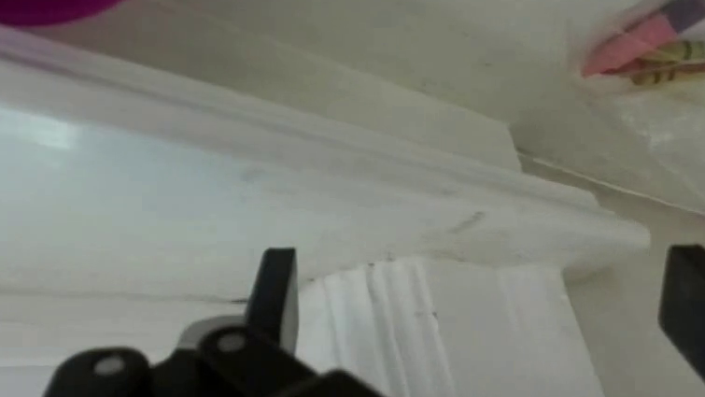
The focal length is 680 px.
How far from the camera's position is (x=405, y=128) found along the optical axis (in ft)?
0.86

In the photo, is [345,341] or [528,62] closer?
[345,341]

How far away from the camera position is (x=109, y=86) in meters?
0.14

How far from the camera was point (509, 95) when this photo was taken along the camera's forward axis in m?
0.29

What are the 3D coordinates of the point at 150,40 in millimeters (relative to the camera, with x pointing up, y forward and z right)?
(47, 201, -59)

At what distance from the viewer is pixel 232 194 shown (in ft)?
0.55

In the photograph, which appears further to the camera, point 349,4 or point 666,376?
point 666,376

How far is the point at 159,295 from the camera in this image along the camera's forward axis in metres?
0.22

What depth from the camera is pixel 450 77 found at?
269mm

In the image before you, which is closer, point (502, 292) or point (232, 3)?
point (232, 3)

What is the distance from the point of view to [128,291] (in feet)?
0.69

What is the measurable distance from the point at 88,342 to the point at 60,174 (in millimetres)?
76

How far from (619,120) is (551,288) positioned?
0.09 m

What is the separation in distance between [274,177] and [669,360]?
0.964 ft

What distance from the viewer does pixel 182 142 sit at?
0.14 m

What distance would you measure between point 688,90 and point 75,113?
0.23m

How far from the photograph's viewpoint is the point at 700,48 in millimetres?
254

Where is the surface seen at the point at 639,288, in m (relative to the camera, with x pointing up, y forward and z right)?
(-0.050, 0.381, 0.159)

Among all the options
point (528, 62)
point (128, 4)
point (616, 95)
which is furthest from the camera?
point (616, 95)

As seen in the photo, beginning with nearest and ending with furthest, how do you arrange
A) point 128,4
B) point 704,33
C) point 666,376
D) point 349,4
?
point 128,4 → point 349,4 → point 704,33 → point 666,376

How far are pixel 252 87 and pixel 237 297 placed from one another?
7.1 centimetres

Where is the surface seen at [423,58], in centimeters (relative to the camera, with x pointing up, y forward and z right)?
(5.3, 25.5, 2.7)

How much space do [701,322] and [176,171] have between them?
116 millimetres
